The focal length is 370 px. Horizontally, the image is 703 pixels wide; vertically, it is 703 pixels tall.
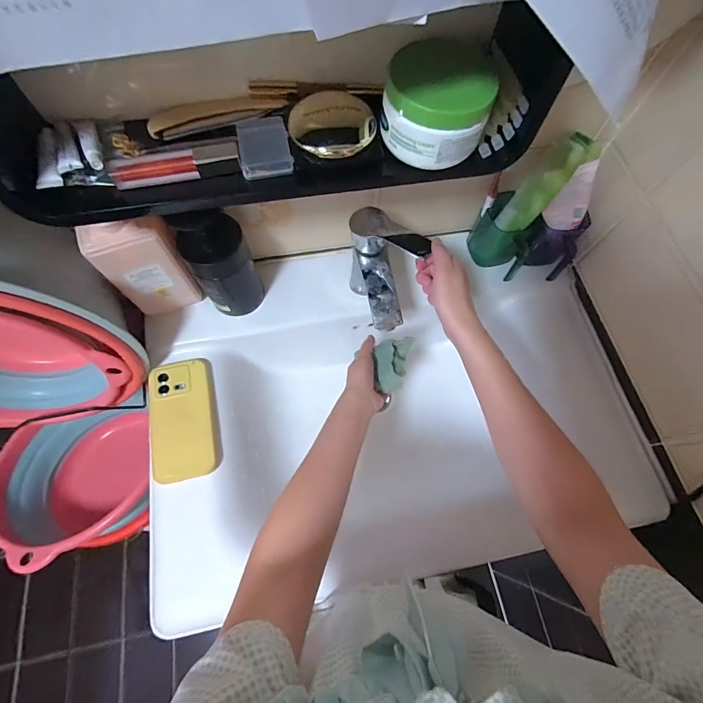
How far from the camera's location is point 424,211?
603 millimetres

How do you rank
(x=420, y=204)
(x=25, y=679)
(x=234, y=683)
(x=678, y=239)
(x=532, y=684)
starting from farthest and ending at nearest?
(x=25, y=679)
(x=420, y=204)
(x=678, y=239)
(x=532, y=684)
(x=234, y=683)

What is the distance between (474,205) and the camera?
591mm

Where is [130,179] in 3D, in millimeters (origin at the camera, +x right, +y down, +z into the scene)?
(-193, -150, 322)

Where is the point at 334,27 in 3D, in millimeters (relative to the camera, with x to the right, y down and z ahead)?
(-8, -162, 183)

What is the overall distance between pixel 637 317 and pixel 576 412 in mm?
165

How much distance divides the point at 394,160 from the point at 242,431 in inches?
17.34

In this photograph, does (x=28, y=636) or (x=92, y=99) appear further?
(x=28, y=636)

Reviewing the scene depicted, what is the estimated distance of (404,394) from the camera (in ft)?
2.35

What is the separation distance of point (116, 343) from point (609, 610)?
1.858 ft

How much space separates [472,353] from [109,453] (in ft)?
2.93

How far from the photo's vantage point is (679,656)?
0.671ft

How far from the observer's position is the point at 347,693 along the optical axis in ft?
0.75

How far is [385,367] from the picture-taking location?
52.8 centimetres

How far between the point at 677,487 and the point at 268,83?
0.71 meters

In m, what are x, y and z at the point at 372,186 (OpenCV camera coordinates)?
(0.021, -0.165, 0.368)

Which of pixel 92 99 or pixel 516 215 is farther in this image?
pixel 516 215

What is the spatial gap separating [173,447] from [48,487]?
508 millimetres

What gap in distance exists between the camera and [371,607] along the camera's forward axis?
14.56 inches

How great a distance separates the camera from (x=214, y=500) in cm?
51.1

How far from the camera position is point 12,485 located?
2.436 feet

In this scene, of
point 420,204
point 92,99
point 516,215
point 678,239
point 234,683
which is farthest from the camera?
point 420,204

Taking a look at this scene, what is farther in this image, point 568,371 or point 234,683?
point 568,371
